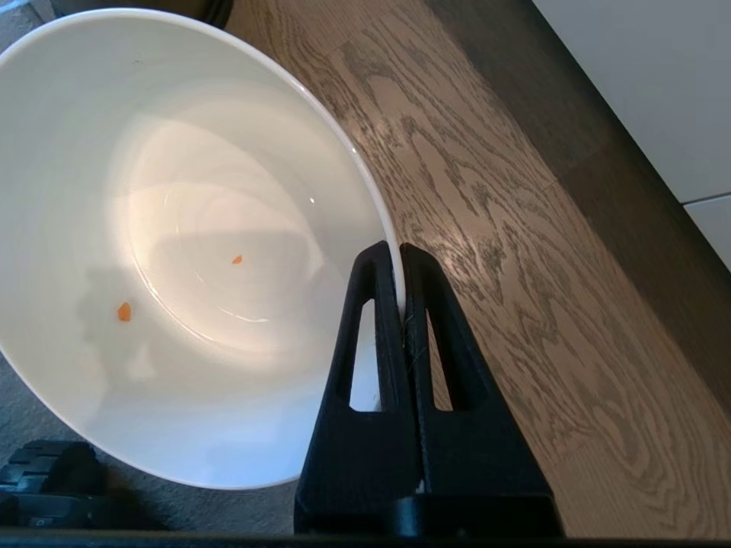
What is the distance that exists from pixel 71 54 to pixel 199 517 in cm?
63.6

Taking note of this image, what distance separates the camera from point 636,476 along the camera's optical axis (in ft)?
2.150

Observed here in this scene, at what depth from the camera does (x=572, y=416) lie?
0.650 meters

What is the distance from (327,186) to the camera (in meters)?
0.148

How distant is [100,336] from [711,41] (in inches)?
18.76

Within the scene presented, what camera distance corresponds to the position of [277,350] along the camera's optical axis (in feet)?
0.573

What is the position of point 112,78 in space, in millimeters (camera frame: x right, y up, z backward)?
(-67, 52, -128)

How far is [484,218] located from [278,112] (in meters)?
0.537

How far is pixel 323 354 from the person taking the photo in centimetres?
16.8

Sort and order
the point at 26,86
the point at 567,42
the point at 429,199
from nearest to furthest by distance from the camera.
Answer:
the point at 26,86
the point at 567,42
the point at 429,199

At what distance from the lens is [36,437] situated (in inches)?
23.70

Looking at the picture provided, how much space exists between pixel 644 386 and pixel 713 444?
12.5cm

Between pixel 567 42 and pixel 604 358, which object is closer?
pixel 567 42

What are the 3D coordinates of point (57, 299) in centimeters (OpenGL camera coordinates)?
(-9.8, -0.8, -15.2)

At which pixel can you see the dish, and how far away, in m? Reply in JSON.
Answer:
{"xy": [165, 243], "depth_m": 0.168}

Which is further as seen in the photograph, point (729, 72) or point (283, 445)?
point (729, 72)

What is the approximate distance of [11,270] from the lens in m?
0.142

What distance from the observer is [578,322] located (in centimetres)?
64.9
